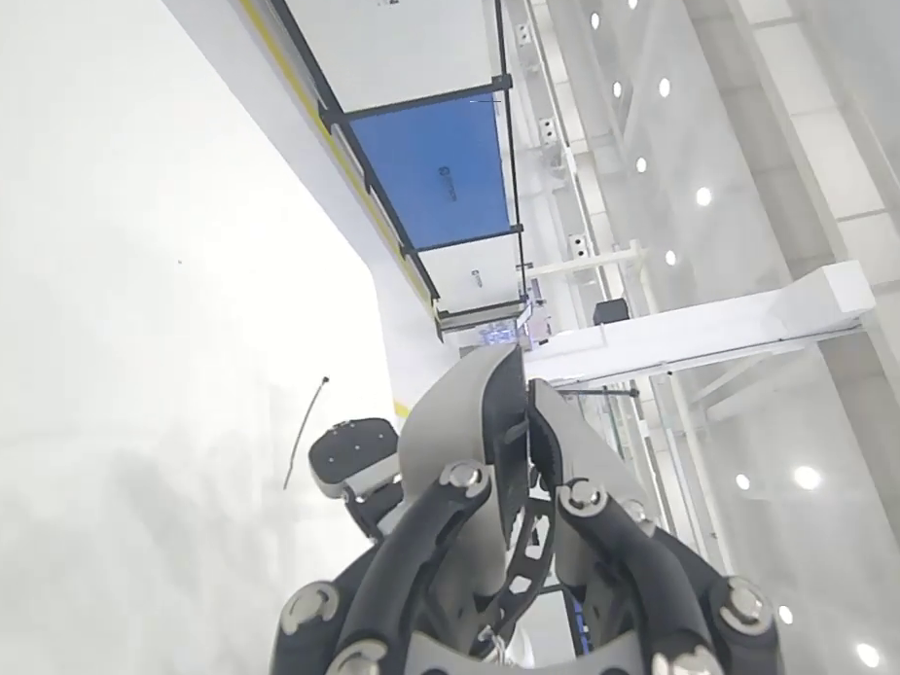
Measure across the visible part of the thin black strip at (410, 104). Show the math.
Physical size ≈ 72.9 cm
Opposite edges: (336, 121), (510, 82)
Size in pixels = sqrt((510 - 336)^2 + (121 - 82)^2) = 178 px
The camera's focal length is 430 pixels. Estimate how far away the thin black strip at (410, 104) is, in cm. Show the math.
Depth = focal length * physical size / size in pixels = 430 * 72.9 / 178 = 176.1 cm
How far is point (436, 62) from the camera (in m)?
1.627
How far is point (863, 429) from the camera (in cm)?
284.7
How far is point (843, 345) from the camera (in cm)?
291.0
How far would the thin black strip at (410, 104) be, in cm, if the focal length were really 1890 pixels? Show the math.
Depth = focal length * physical size / size in pixels = 1890 * 72.9 / 178 = 774.1 cm
